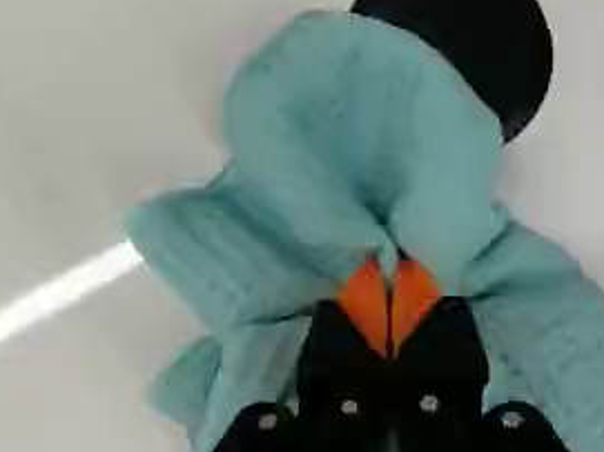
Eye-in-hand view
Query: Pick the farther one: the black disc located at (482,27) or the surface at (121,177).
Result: the surface at (121,177)
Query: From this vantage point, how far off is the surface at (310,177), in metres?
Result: about 0.197 metres
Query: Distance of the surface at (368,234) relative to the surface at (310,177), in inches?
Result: about 1.2 inches
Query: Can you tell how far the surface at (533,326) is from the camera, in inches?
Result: about 7.0 inches
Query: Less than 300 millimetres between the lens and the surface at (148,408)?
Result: yep
